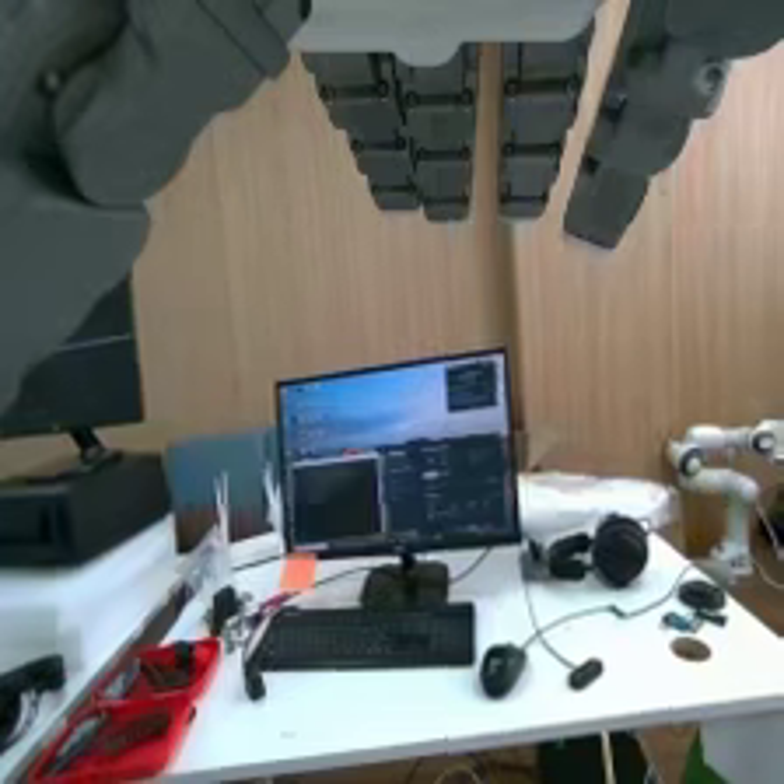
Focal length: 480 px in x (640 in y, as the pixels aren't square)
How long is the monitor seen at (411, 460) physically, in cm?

53.1 centimetres.

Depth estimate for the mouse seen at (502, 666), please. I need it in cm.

78.9 centimetres.

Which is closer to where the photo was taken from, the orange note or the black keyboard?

The black keyboard.

